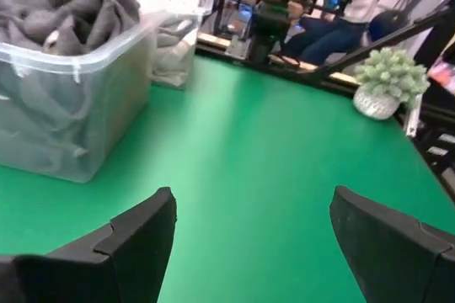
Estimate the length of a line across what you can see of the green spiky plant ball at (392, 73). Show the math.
True size ~ 10.6 cm
Edges: (386, 94), (401, 49)
Size in pixels = sqrt((401 - 386)**2 + (94 - 49)**2) = 47 px
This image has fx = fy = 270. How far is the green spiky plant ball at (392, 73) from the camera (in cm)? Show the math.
Distance from the camera = focal length * true size / size in pixels = 270 * 10.6 / 47 = 60.9 cm
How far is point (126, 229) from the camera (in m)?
0.069
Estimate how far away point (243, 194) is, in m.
0.398
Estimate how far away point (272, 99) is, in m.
0.645
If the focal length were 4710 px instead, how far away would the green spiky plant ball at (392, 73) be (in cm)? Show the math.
Distance from the camera = focal length * true size / size in pixels = 4710 * 10.6 / 47 = 1062.3 cm
